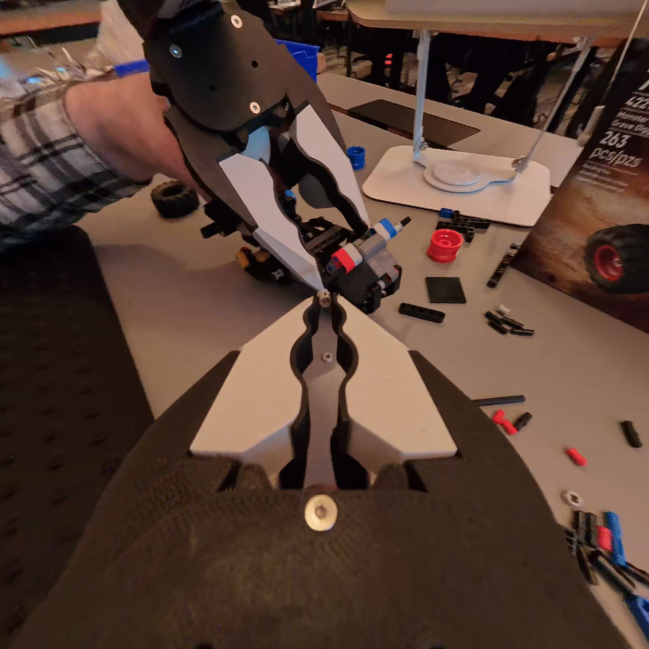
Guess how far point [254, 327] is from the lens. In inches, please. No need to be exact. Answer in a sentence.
The depth of point [254, 327] is 10 in.
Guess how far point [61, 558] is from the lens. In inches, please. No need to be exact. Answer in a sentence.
The depth of point [61, 558] is 5 in.
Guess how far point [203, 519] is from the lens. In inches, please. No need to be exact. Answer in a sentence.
The depth of point [203, 519] is 2 in.
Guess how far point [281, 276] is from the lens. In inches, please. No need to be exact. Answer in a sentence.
The depth of point [281, 276] is 10 in.
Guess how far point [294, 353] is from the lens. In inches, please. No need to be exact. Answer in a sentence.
The depth of point [294, 353] is 4 in.
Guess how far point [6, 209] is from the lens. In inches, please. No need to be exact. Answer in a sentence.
The depth of point [6, 209] is 9 in.
